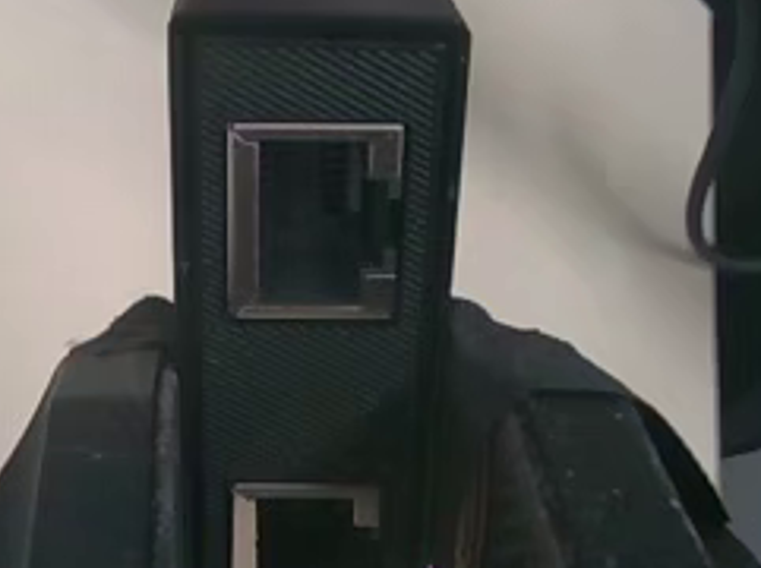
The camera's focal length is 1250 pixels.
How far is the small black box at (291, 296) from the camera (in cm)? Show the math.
Physical span ~ 1.8 cm
Opposite edges: (178, 296), (446, 296)
Span in the image = 446 - 178 = 268 px
Distance from the camera = focal length * physical span / span in the image = 1250 * 1.8 / 268 = 8.4 cm
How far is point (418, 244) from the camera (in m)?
0.084
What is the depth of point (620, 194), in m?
0.467
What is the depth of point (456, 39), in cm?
8.0
